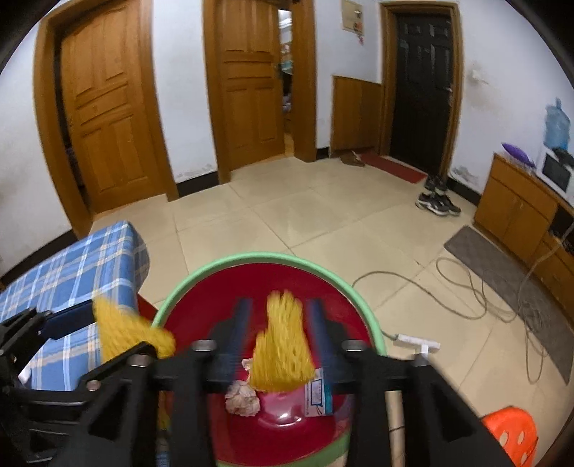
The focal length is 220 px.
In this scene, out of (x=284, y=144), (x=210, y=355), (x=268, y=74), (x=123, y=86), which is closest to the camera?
(x=210, y=355)

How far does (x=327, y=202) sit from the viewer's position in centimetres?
142.9

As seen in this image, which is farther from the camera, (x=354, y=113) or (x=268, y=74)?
(x=354, y=113)

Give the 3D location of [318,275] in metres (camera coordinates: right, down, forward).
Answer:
(0.041, 0.033, 0.247)

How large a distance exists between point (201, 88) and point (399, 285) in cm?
169.3

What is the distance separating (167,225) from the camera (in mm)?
1304

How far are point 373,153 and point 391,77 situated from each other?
0.998 m

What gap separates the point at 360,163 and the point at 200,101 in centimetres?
153.5

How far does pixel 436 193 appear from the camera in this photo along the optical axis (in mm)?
1360

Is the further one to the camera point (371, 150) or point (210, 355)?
point (371, 150)

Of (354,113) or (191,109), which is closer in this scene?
(191,109)

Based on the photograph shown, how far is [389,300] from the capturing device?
0.809m

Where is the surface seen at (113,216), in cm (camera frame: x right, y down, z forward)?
(-141.5, -25.1, 145.7)

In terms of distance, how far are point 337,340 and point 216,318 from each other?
0.782 feet

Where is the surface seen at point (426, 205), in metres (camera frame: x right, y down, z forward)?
(1.022, -0.285, 1.309)

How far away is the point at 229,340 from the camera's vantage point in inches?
3.55

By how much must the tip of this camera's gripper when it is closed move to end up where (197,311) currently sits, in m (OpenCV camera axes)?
(-0.109, 0.048, 0.132)

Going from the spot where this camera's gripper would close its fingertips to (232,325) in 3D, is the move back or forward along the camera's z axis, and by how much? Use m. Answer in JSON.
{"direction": "back", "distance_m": 0.028}

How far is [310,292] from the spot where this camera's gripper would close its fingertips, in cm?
13.6

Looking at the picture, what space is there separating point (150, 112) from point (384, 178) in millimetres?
1938

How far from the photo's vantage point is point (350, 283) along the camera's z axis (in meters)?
0.896

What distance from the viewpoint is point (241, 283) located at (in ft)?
0.912

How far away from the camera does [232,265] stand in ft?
0.865

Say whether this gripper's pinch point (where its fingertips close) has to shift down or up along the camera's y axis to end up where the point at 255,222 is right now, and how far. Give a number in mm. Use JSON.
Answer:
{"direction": "up", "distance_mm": 175}

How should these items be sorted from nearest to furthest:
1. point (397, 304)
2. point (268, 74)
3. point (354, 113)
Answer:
point (397, 304) → point (268, 74) → point (354, 113)

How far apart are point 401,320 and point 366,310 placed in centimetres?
69.1

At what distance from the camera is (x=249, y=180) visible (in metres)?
1.733
